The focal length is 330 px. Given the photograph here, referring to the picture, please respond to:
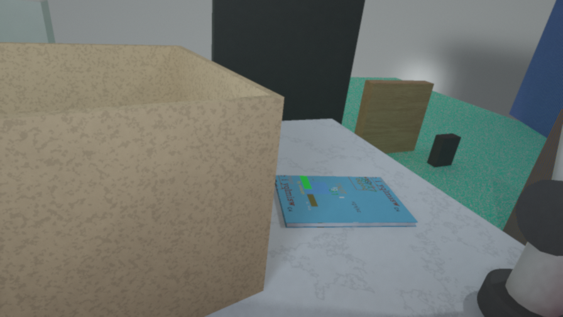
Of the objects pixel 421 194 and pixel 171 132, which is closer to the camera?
pixel 171 132

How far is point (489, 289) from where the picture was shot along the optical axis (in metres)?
0.36

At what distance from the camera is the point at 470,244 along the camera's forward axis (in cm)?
48.3

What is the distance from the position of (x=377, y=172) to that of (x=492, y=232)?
8.68 inches

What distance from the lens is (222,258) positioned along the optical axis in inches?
12.25

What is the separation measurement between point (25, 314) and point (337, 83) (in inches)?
80.16

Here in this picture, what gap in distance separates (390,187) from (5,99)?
58.0cm

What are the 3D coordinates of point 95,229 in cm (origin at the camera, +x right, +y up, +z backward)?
(-12.9, -4.9, -23.0)

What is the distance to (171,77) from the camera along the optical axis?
465 mm

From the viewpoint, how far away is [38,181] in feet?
0.65

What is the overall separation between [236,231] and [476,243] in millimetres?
379

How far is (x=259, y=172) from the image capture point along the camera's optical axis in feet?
0.96

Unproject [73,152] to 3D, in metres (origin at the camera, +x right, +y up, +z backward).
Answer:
(-0.127, 0.004, -0.202)

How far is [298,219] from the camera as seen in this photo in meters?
0.48

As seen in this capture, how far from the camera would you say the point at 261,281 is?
0.36 metres

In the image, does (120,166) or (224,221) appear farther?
(224,221)

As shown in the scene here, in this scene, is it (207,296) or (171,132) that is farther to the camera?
(207,296)

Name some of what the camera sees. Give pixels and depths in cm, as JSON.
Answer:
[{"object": "book", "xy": [340, 202], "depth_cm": 53.1}]
